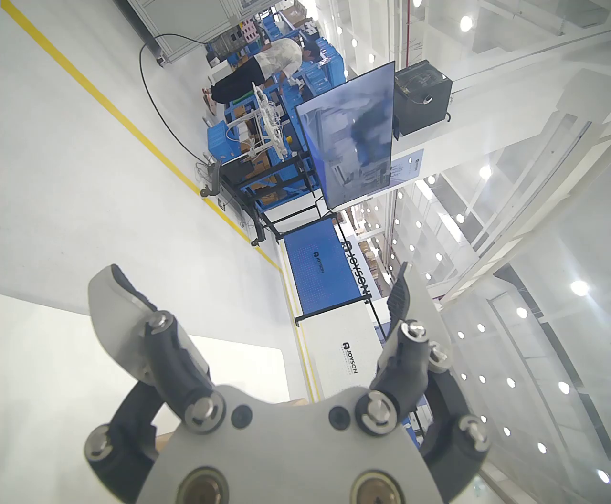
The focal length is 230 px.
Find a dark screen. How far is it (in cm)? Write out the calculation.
Position in the image: (352, 143)
Endpoints: (310, 152), (392, 126)
Apparent size = sqrt((392 - 310)^2 + (152 - 126)^2) = 86 px
True size: about 79.6 cm
Depth = focal length * true size / apparent size = 230 * 79.6 / 86 = 212.9 cm
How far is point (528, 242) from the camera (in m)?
3.94
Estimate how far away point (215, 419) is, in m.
0.06
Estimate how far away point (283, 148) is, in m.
2.41
